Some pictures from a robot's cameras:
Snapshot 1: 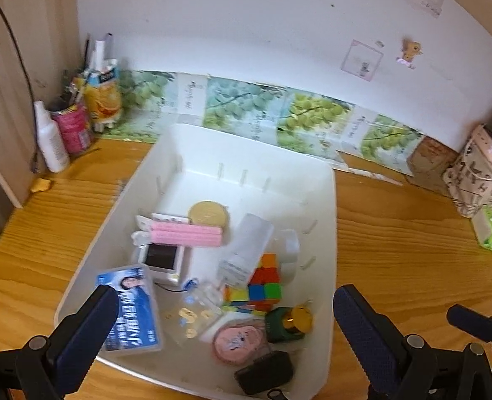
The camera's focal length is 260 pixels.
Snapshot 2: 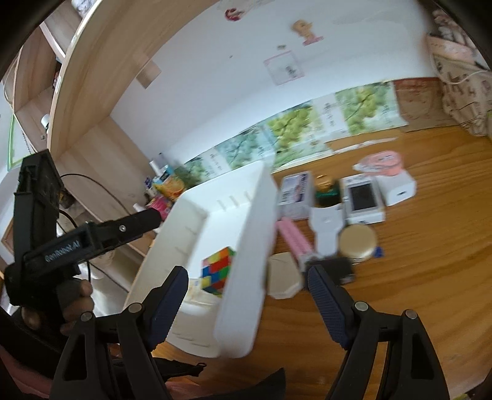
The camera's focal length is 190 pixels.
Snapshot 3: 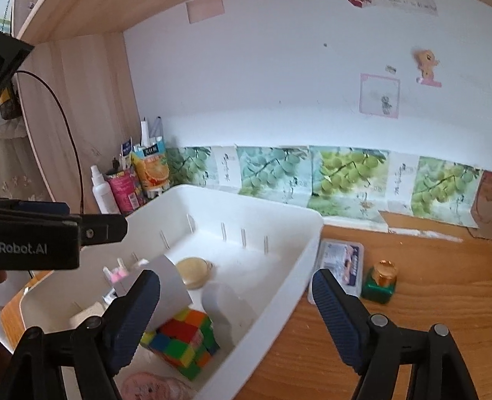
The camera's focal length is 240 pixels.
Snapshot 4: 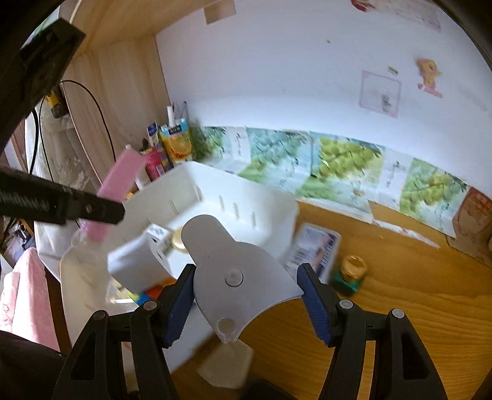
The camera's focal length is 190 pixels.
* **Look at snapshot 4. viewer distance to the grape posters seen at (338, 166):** 13.9 inches
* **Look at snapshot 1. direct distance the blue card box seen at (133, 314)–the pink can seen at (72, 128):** 13.2 inches
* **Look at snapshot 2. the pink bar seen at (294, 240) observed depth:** 10.3 inches
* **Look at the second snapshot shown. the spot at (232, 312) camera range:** 7.2 inches
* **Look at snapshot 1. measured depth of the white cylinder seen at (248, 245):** 8.8 inches
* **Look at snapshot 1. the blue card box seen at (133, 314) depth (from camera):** 8.0 inches
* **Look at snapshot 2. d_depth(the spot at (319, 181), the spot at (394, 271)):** 4.3 inches
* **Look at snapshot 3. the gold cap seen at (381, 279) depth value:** 8.7 inches
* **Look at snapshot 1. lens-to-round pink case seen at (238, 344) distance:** 9.6 inches
